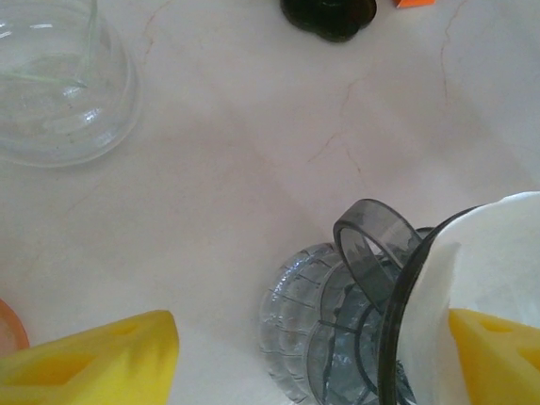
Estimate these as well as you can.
**Question:** If someone pokes the right side of the dripper seen at [363, 338] from the camera's perspective, does it slide farther or closer with respect to the filter seen at [527, 256]?
[A] closer
[B] farther
**Answer:** B

**Question:** To tow the dripper seen at [363, 338] farther from the filter seen at [527, 256], which way should the robot drag it, left or right?
[A] left
[B] right
**Answer:** A

